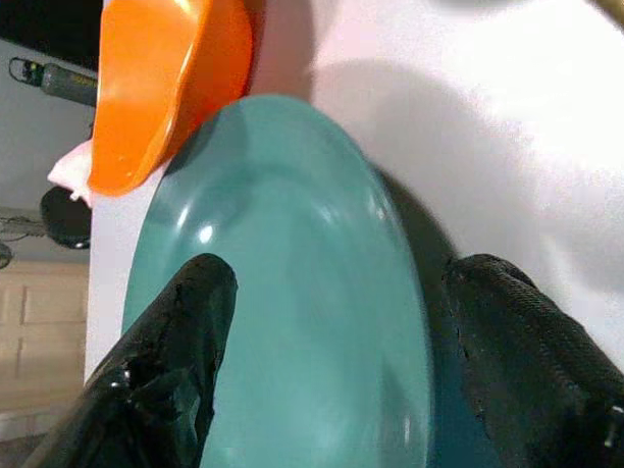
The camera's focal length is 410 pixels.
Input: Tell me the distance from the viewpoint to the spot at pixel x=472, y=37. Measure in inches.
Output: around 5.1 inches
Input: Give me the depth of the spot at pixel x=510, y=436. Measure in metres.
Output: around 0.074 metres
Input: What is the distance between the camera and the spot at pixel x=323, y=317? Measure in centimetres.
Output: around 16.1 centimetres
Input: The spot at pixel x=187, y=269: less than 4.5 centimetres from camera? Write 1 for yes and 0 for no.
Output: 0
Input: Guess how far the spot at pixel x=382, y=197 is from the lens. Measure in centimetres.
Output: around 13.2 centimetres
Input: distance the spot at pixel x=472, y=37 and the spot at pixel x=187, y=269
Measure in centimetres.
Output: around 11.1 centimetres
